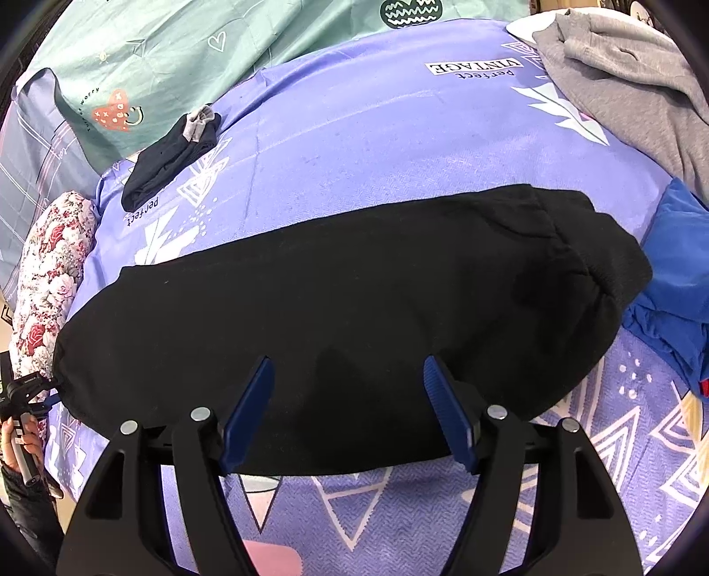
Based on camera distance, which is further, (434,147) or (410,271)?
(434,147)

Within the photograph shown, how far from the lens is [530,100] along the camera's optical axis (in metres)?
0.232

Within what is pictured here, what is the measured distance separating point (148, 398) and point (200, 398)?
0.252 ft

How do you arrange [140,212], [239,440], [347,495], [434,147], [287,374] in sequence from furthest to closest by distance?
[140,212] > [434,147] > [287,374] > [347,495] > [239,440]

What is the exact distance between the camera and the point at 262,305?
0.189 meters

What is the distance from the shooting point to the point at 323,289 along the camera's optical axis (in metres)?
0.179

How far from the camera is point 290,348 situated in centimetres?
16.3

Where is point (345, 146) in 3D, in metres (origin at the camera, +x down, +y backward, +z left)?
(-0.154, -0.265, 0.006)

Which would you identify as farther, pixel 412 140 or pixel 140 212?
pixel 140 212

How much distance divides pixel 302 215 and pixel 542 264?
7.57 inches

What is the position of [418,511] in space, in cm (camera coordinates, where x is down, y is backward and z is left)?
(10.1, -9.0, -3.1)

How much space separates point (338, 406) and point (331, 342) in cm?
3.8

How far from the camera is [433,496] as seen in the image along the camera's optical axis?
0.093 metres

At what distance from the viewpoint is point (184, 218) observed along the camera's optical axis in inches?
12.75

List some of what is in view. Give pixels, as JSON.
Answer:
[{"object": "blue cloth", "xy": [664, 283]}]

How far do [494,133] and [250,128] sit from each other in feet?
1.149

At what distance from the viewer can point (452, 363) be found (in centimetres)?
12.6

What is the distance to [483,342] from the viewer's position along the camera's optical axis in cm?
12.4
